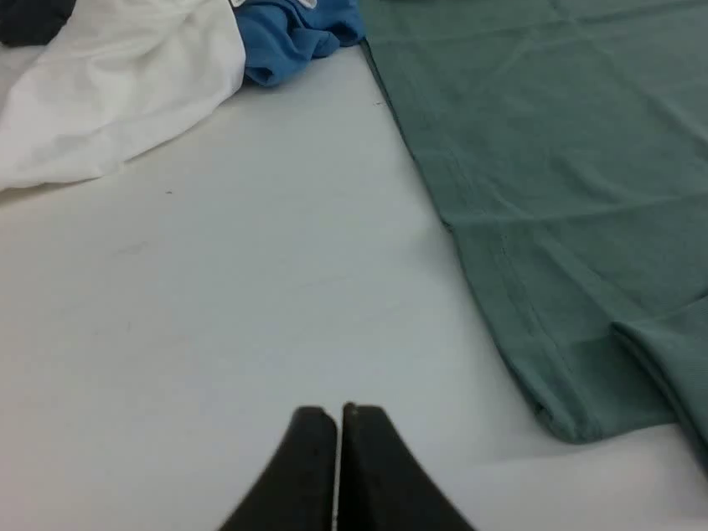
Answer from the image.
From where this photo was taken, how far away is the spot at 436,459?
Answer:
Relative to the camera, the spot at 436,459 sits at a depth of 265 millimetres.
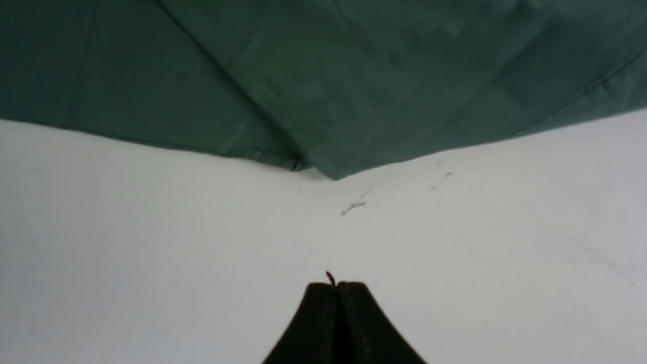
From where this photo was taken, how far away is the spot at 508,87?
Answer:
Relative to the camera, the spot at 508,87 sits at a depth of 321 millimetres.
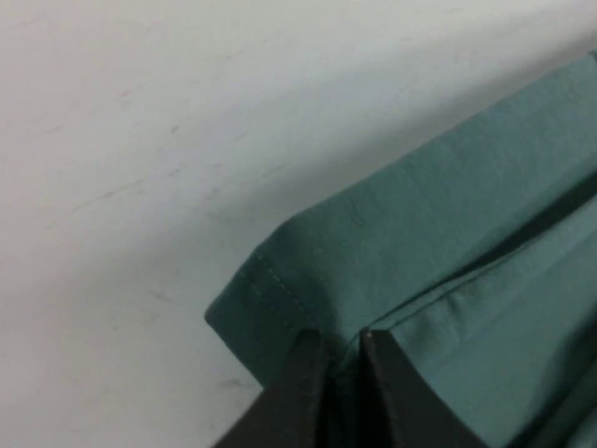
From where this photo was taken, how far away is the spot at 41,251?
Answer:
Relative to the camera, the spot at 41,251 sits at a depth of 178 millimetres.
